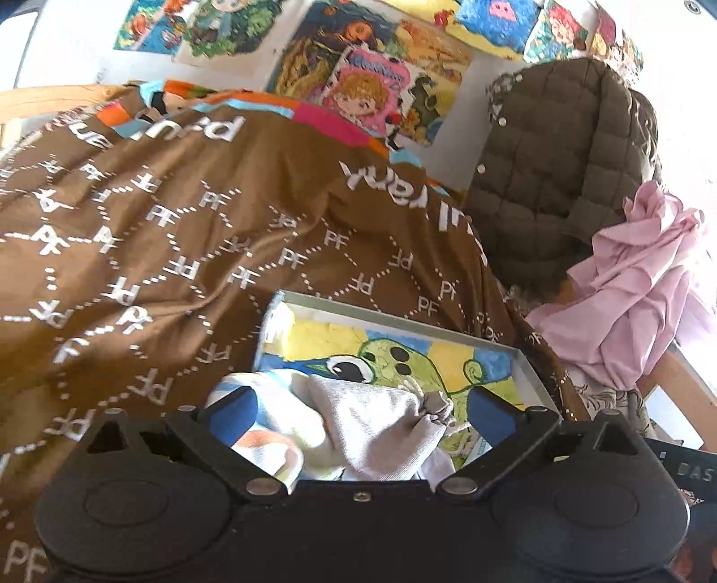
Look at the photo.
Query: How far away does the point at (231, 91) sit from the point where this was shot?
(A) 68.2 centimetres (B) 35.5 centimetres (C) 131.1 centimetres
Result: (A) 68.2 centimetres
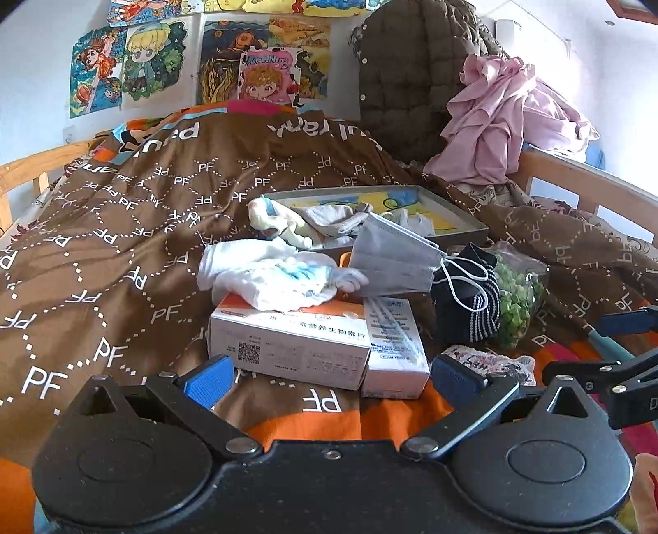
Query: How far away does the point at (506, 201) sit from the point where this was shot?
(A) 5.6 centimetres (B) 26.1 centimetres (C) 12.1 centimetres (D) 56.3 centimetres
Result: (D) 56.3 centimetres
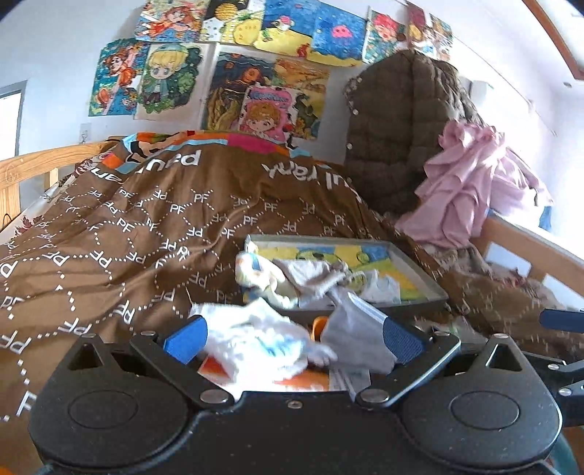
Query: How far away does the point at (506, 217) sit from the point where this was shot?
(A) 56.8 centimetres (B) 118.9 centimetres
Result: (A) 56.8 centimetres
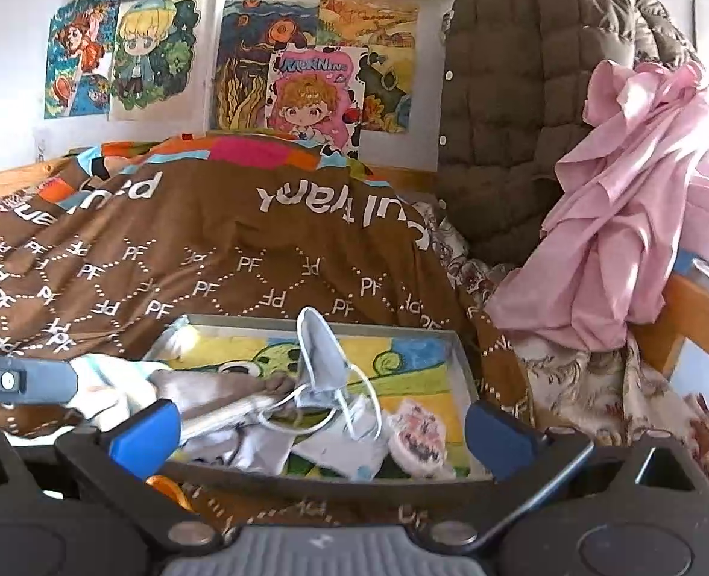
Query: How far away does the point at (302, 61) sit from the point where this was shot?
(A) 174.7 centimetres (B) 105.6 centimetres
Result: (B) 105.6 centimetres
